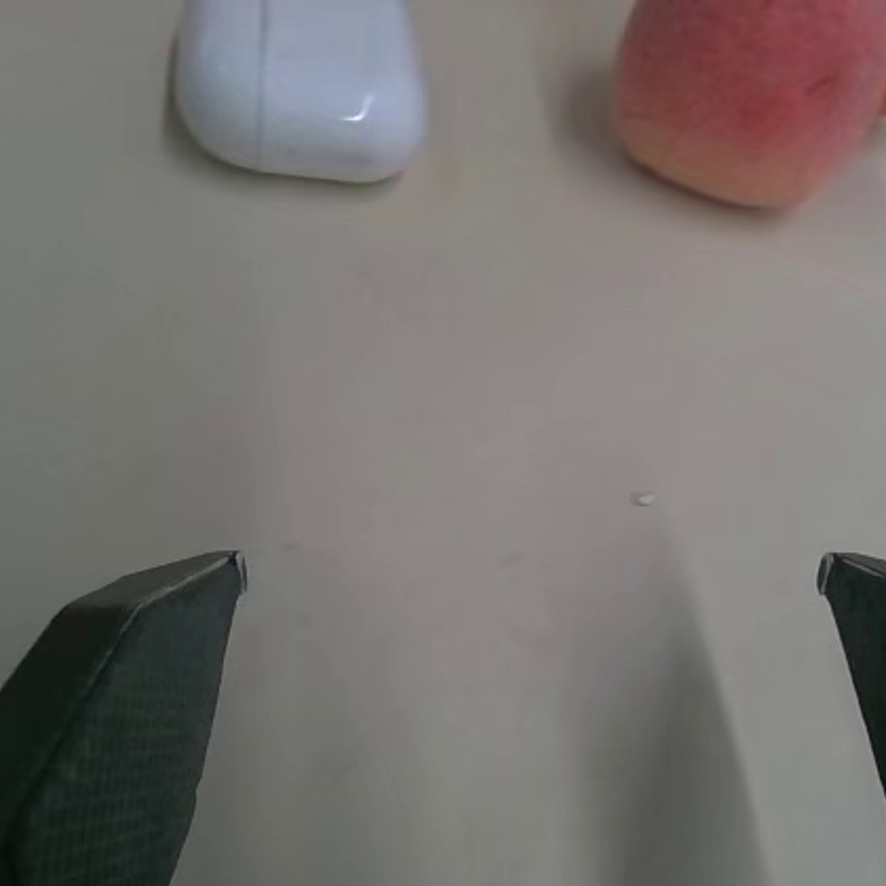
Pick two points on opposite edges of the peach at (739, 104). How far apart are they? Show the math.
Physical span ~ 5.6 cm
Endpoints: (614, 104), (882, 104)
Span in the image = 882 - 614 = 268 px
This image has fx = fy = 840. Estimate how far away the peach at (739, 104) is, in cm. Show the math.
Distance = focal length * physical span / span in the image = 840 * 5.6 / 268 = 17.6 cm
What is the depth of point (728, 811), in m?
0.115
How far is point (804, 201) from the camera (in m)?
0.206
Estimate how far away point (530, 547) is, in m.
0.134
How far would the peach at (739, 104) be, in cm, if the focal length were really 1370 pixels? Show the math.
Distance = focal length * physical span / span in the image = 1370 * 5.6 / 268 = 28.6 cm
